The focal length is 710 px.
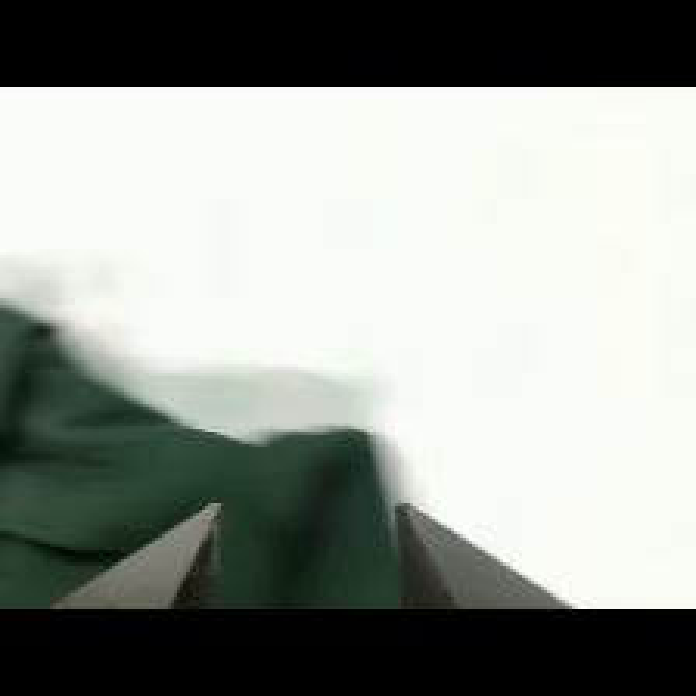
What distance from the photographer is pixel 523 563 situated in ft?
1.091

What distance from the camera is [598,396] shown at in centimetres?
31.1

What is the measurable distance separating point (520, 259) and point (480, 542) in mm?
135

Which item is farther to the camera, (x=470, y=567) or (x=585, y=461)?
(x=585, y=461)

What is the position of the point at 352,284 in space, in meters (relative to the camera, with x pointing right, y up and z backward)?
(0.026, 0.053, -0.369)

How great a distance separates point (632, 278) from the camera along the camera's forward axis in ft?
0.996

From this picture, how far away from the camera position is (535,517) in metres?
0.328

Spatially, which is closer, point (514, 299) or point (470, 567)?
point (470, 567)

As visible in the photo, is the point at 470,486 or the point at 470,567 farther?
the point at 470,486

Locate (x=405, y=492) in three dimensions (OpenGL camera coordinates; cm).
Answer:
(5.2, -5.3, -35.9)

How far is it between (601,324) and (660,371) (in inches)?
1.20

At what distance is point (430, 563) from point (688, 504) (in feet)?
0.617

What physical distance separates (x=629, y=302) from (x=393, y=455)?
0.130 meters

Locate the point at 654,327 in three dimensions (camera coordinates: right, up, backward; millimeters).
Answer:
(148, 25, -300)

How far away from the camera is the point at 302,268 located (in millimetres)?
382

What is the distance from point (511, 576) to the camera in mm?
147

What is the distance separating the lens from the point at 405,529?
18.2 centimetres

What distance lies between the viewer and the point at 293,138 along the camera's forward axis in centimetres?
38.4

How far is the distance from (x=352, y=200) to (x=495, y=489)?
16.2 centimetres

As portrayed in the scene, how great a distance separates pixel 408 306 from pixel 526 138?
0.092 meters

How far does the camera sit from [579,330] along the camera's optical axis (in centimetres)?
31.3
